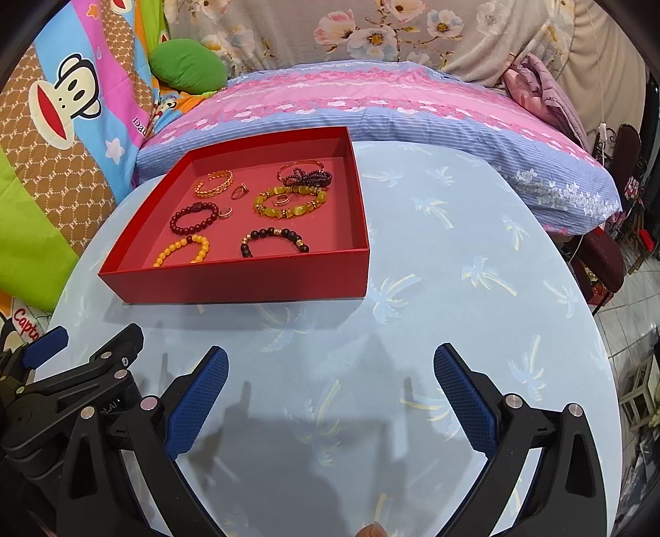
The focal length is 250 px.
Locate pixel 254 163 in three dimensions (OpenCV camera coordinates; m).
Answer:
(-0.112, -0.167, 0.337)

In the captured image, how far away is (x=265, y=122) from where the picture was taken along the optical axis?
387 millimetres

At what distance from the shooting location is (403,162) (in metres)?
0.318

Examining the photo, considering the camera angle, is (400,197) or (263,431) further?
(400,197)

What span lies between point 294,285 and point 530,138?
61.7 cm

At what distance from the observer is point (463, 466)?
0.111m

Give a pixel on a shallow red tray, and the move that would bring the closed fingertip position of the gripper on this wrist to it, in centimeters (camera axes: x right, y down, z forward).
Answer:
(231, 283), offset (-7.3, -3.3, 4.5)

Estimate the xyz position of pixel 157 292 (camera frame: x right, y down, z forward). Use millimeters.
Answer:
(-150, 13, 184)

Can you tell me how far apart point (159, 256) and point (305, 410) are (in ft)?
0.742

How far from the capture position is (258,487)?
113 mm

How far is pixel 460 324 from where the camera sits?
6.79 inches

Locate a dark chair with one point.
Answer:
(602, 256)

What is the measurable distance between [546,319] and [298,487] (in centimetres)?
23.2

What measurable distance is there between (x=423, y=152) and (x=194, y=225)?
0.339 meters

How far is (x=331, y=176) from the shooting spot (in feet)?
0.951

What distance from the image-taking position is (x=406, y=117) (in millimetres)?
375

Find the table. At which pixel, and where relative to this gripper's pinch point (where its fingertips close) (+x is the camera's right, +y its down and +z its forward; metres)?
(453,256), offset (0.110, -0.056, 0.083)

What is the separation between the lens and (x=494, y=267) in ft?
0.661

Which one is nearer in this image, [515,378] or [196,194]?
[515,378]

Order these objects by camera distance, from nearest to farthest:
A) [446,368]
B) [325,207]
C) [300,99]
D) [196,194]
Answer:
1. [446,368]
2. [325,207]
3. [196,194]
4. [300,99]
